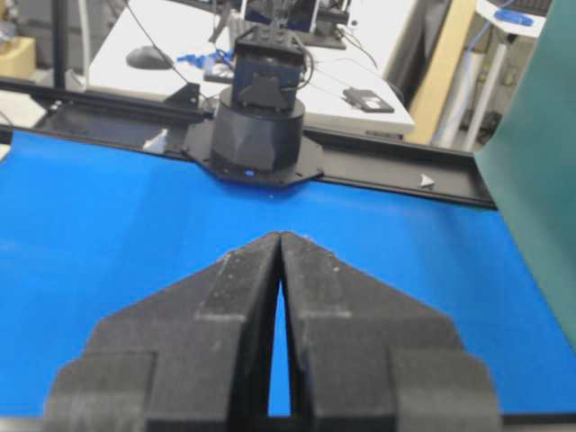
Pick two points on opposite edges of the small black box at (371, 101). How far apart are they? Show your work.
Real span ≈ 9.5 cm
Edges: (343, 97), (388, 104)
Span in the image = √((388 − 343)² + (104 − 97)²) = 46 px
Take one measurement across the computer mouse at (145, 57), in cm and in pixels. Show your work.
Real span ≈ 8.7 cm
Edges: (126, 57), (169, 57)
Span in the image = 169 − 126 = 43 px
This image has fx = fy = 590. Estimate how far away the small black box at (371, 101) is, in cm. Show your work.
Depth = focal length × real span ÷ span in the image = 590 × 9.5 ÷ 46 = 121.8 cm
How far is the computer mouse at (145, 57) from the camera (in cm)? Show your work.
Depth = focal length × real span ÷ span in the image = 590 × 8.7 ÷ 43 = 119.4 cm
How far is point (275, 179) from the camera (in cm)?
76.3
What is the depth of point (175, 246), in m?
0.633
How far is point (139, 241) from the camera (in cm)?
62.6
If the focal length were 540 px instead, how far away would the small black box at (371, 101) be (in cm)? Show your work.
Depth = focal length × real span ÷ span in the image = 540 × 9.5 ÷ 46 = 111.5 cm
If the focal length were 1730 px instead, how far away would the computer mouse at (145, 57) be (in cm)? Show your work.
Depth = focal length × real span ÷ span in the image = 1730 × 8.7 ÷ 43 = 350.0 cm
